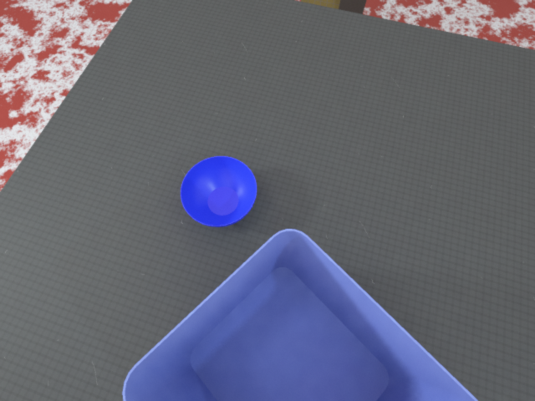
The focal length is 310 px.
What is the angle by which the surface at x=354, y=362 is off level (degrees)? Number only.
0
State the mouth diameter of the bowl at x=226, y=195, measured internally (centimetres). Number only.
14.0
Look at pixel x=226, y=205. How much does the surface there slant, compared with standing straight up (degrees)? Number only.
90
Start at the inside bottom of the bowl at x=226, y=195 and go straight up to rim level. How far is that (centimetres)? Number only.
5.7
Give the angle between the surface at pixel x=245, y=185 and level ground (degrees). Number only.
49
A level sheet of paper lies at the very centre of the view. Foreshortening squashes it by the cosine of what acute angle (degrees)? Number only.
21
